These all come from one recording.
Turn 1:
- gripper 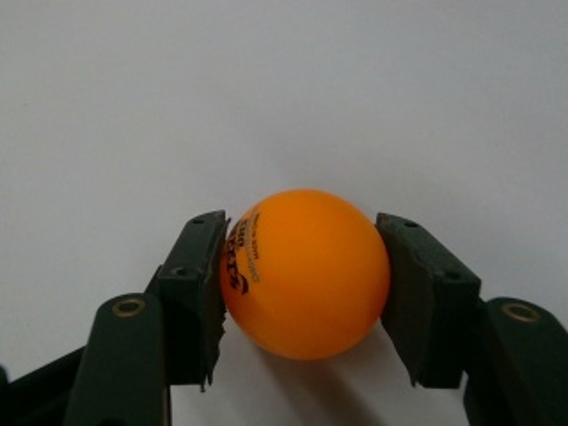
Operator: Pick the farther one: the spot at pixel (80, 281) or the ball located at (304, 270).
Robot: The spot at pixel (80, 281).
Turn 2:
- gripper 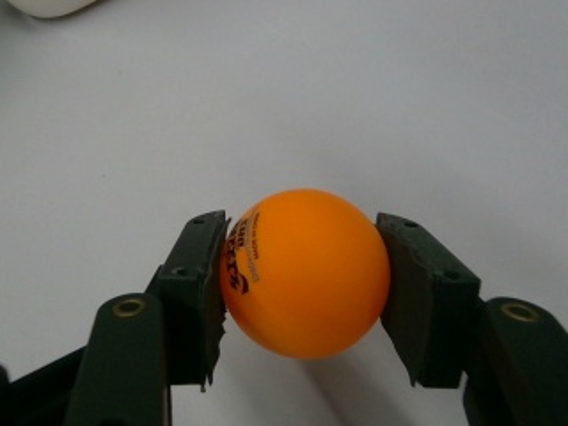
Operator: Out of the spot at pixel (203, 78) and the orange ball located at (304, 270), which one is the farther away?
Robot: The spot at pixel (203, 78).
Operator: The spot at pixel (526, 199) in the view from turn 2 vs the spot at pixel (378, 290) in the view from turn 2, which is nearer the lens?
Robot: The spot at pixel (378, 290) in the view from turn 2.
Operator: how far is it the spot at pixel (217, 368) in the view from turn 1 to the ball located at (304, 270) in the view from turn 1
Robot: 6.4 centimeters.
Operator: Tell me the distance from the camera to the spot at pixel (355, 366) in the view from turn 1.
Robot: 11.3 centimeters.
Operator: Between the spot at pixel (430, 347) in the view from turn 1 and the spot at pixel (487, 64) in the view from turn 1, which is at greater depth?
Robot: The spot at pixel (487, 64) in the view from turn 1.
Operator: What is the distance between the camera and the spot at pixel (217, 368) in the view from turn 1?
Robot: 11.2 centimeters.
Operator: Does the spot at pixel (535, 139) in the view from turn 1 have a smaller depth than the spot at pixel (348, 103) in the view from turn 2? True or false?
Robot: True.
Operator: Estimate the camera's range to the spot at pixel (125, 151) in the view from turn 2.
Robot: 18.5 centimeters.
